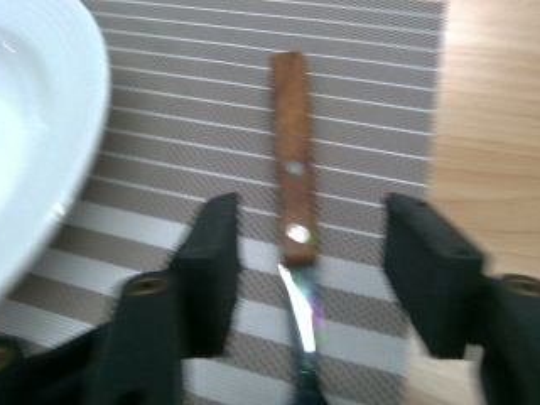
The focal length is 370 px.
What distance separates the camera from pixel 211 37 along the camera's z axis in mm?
189

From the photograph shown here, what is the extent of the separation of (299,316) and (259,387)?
0.083 ft

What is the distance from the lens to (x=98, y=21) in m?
0.206

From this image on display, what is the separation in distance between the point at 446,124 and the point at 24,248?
0.160 metres

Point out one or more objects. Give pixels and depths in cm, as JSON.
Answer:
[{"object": "wood-handled knife", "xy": [294, 181], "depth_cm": 13.9}]

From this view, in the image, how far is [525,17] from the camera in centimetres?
17.3

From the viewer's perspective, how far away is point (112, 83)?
7.19 inches

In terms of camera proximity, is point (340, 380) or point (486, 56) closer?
point (340, 380)

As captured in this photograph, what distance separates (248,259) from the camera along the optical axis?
135 mm

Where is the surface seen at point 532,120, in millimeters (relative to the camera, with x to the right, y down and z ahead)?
(109, -34, 148)

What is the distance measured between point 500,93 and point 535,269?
0.078 m

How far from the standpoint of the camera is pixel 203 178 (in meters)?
0.153

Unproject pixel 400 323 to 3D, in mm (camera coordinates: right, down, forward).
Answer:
(43, 40, 120)

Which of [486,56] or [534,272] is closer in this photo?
[534,272]

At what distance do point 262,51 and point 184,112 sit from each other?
0.164ft

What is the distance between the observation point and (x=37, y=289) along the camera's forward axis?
139 millimetres

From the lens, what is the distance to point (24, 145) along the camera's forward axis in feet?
0.530

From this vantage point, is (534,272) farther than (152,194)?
No
